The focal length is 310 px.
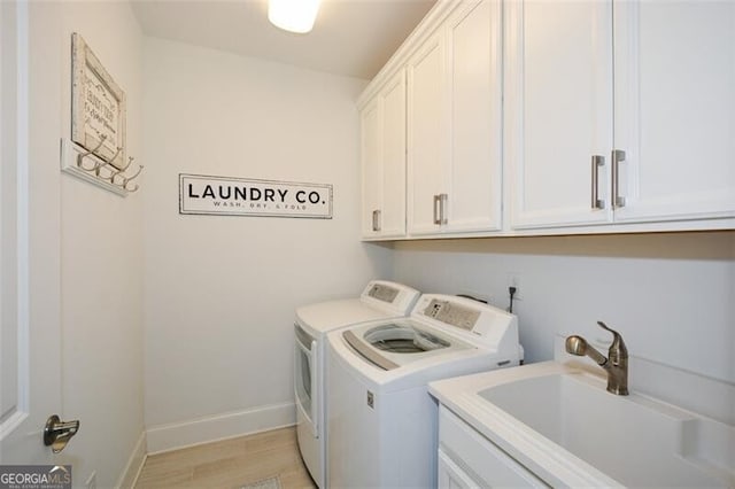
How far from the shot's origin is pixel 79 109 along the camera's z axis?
1132 millimetres

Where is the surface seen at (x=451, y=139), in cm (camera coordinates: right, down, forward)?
(38, -47, 141)

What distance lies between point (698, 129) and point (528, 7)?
69 cm

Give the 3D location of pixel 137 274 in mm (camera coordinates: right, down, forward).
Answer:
(-1386, 183, 1883)

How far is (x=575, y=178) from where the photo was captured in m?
0.91

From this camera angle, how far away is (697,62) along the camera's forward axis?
67 centimetres

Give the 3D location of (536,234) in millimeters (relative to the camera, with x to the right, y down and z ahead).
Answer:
(575, -33, 1062)

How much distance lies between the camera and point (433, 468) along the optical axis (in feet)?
3.74

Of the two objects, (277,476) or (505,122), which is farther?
(277,476)

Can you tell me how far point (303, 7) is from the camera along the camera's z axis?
4.96 feet

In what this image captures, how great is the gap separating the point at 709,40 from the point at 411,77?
4.15 feet

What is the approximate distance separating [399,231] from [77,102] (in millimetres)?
1515

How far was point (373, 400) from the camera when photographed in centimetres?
109

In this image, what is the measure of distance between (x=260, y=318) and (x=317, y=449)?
992mm

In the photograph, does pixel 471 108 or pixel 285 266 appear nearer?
pixel 471 108

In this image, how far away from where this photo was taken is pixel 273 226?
91.8 inches

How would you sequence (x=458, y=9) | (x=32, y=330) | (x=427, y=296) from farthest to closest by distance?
(x=427, y=296) → (x=458, y=9) → (x=32, y=330)

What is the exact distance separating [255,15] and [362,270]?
1831mm

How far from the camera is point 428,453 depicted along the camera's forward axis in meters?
1.13

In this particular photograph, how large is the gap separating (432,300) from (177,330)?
1.70 m

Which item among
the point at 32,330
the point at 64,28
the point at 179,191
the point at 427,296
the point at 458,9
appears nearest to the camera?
the point at 32,330

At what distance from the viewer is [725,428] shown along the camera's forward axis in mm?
807
